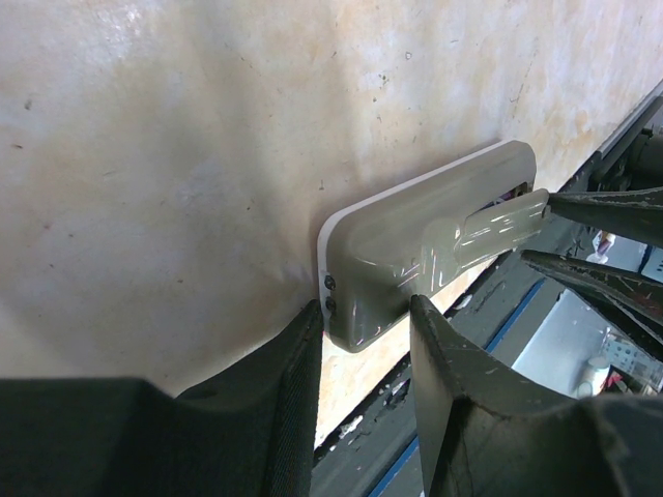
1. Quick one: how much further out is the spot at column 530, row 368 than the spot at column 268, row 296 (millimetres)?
approx. 251 mm
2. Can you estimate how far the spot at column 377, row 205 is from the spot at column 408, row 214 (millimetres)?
approx. 11 mm
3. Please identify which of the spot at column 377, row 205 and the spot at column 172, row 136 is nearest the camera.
the spot at column 172, row 136
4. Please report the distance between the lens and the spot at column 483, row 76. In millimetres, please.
approx. 181 mm
